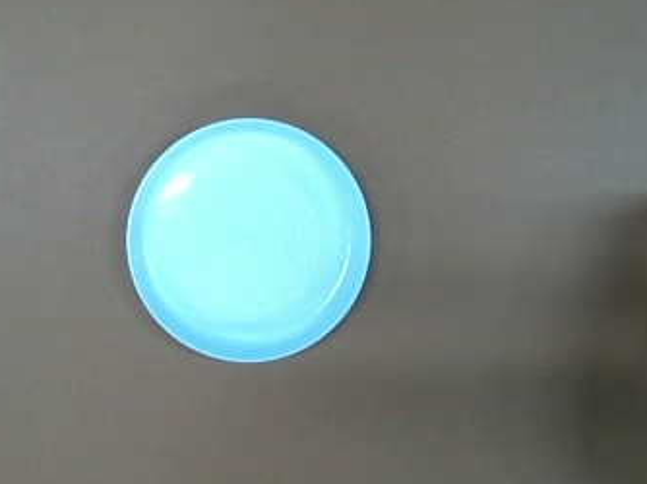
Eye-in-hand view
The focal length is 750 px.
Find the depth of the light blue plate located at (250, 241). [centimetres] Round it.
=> roughly 59 centimetres
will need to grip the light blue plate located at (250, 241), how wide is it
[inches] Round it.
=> roughly 7 inches
